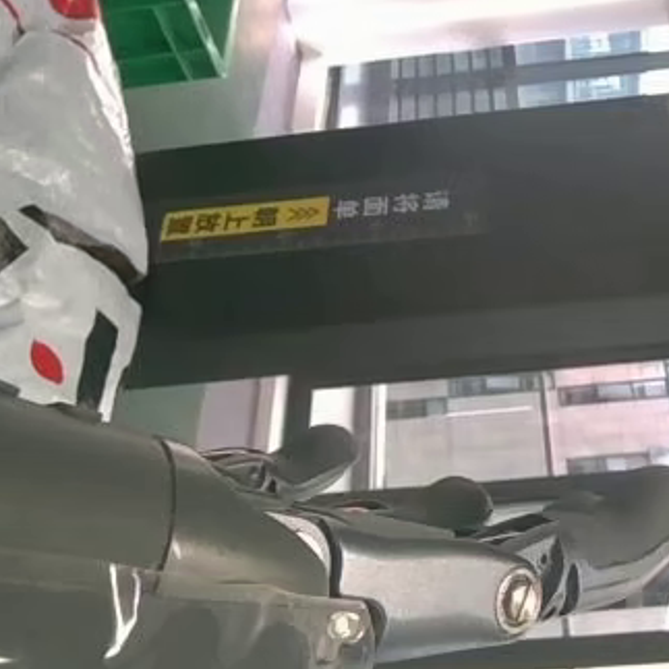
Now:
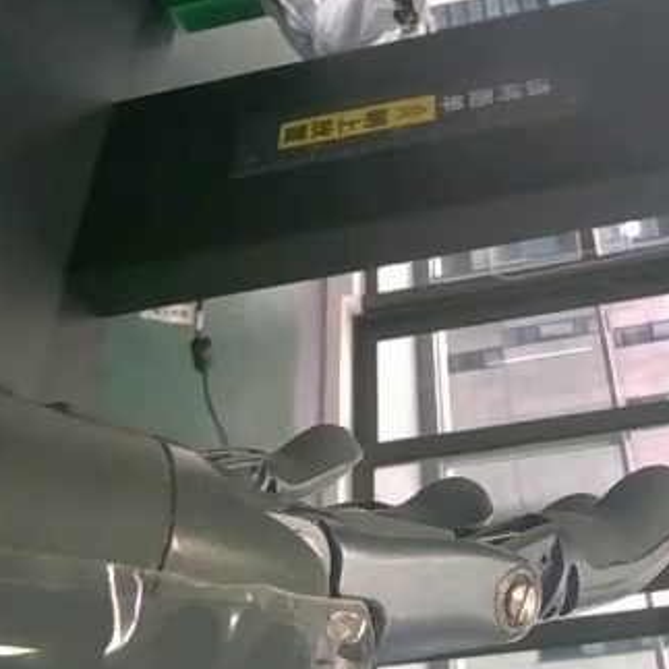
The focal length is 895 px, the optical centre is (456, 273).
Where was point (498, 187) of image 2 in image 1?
[382, 310]
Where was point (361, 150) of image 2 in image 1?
[245, 250]
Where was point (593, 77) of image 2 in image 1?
[497, 197]
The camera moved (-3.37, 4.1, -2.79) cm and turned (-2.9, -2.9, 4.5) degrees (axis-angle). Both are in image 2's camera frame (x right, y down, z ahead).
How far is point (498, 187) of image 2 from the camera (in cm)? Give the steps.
In image 1: (382, 310)
Lens distortion: small
Corrected for the turn = (382, 310) rotated by (2.9, 2.9, -4.5) degrees = (429, 269)
Disparity in y = 269 - 187 = 82 px
Pixels from centre = 269 - 273 = -4 px
Depth = (focal length * move down - pixels from centre * move ahead) / disparity = (895 * 4.1 - (-4) * (-2.79)) / 82 = (3669.5 - 11.16) / 82 = 3658.34 / 82 = 44.6 cm
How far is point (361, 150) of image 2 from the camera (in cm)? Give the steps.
In image 1: (245, 250)
Lens distortion: small
Corrected for the turn = (245, 250) rotated by (2.9, 2.9, -4.5) degrees = (289, 220)
Disparity in x = 289 - 361 = -72 px
Pixels from centre = 289 - 456 = -167 px
Depth = (focal length * move right - pixels from centre * move ahead) / disparity = (895 * (-3.37) - (-167) * (-2.79)) / (-72) = (-3016.15 - 465.93) / (-72) = -3482.08 / (-72) = 48.4 cm
